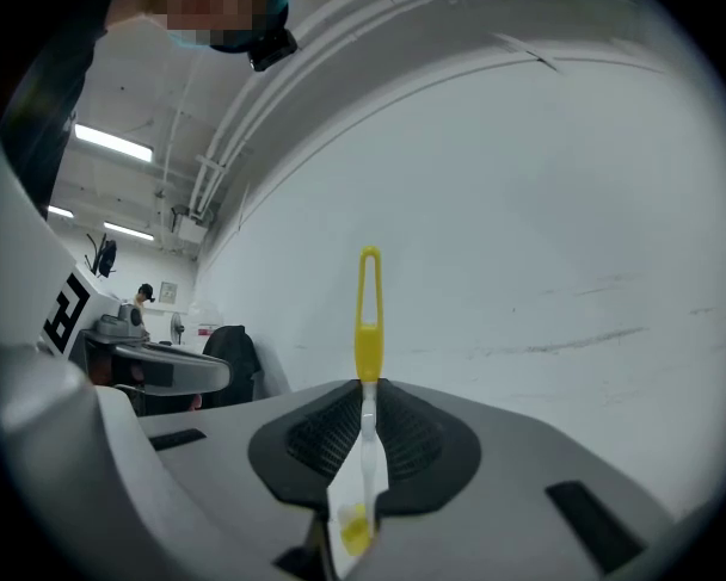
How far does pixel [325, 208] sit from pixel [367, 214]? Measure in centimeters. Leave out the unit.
26.6
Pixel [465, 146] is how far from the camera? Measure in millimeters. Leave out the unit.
436
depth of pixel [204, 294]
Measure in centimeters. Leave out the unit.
246.3
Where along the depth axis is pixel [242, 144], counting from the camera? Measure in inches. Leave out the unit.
50.8
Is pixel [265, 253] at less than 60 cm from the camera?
no
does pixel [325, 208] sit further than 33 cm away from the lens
yes
